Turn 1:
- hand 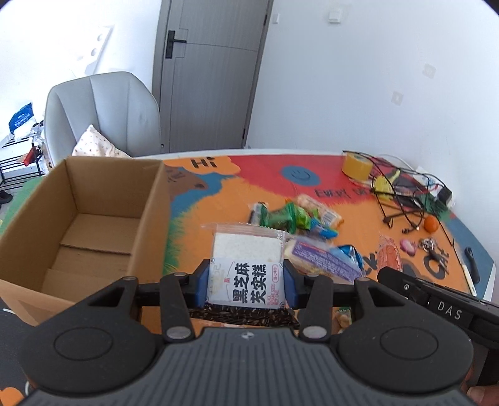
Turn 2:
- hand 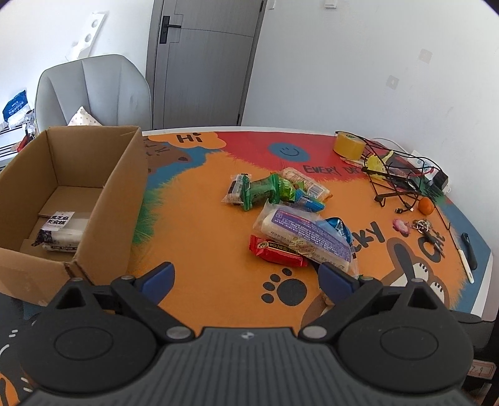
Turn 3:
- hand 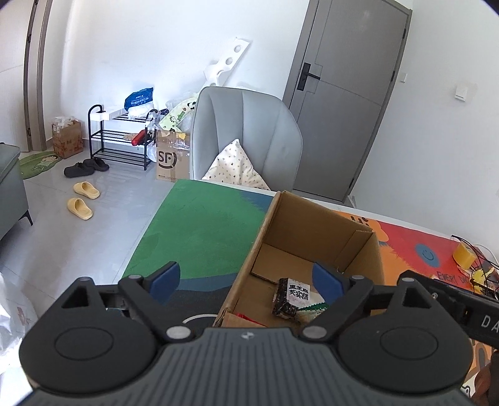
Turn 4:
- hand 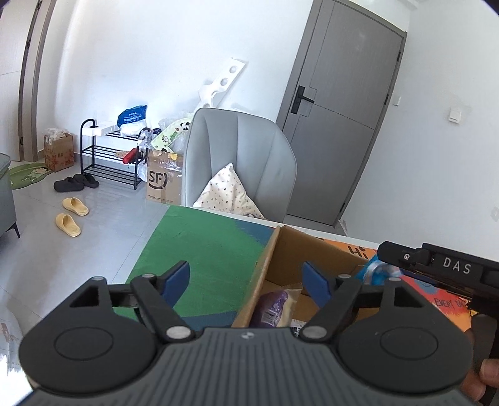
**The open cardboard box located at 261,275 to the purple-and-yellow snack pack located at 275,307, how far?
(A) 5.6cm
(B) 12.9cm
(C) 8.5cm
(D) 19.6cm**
A

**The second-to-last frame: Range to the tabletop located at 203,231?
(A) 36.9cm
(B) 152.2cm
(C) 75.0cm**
A

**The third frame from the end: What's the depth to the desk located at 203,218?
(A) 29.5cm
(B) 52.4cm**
A

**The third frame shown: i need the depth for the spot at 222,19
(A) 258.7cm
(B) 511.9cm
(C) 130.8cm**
C

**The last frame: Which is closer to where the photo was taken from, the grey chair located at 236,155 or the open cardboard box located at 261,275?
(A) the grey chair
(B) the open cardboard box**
B

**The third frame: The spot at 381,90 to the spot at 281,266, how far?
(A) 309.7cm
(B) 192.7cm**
B

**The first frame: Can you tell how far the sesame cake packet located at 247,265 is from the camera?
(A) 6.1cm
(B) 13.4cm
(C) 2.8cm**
B

